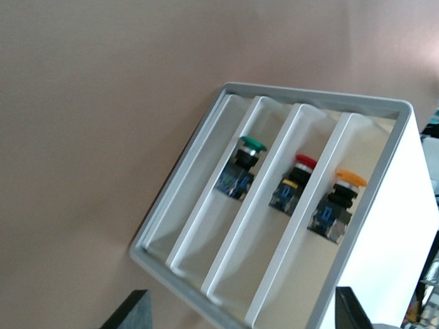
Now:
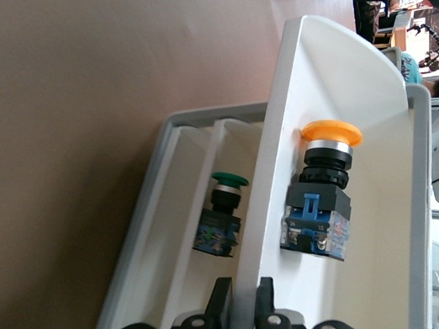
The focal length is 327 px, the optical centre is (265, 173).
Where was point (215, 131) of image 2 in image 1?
[253, 104]
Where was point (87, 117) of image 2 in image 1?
[164, 76]
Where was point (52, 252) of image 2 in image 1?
[125, 164]
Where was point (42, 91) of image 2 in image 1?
[137, 54]
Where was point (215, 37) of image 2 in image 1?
[282, 21]
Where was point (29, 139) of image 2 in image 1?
[123, 86]
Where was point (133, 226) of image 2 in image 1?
[181, 161]
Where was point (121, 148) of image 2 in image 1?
[184, 102]
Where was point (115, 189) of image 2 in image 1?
[174, 131]
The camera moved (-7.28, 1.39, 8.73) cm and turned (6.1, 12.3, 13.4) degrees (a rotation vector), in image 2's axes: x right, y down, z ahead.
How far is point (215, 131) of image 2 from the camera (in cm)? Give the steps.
Match in image 1: (253, 104)
Lens distortion: small
With the camera's turn undone = (253, 104) rotated by (-6.1, -12.3, -13.4) degrees = (170, 151)
Parallax in x = 170 − 215 = -45 px
Pixels from centre = 170 − 265 = -95 px
Depth = (focal length × move right − pixels from centre × move ahead) ÷ parallax = (327 × (-7.28) − (-95) × 8.73) ÷ (-45) = (-2380.56 − (-829.35)) ÷ (-45) = -1551.21 ÷ (-45) = 34.5 cm
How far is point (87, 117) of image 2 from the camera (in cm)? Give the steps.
Match in image 1: (164, 76)
Lens distortion: small
With the camera's turn undone = (164, 76) rotated by (-6.1, -12.3, -13.4) degrees = (66, 141)
Parallax in y = 141 − 117 = 24 px
Pixels from centre = 141 − 173 = -32 px
Depth = (focal length × move down − pixels from centre × move ahead) ÷ parallax = (327 × 1.39 − (-32) × 8.73) ÷ 24 = (454.53 − (-279.36)) ÷ 24 = 733.89 ÷ 24 = 30.6 cm
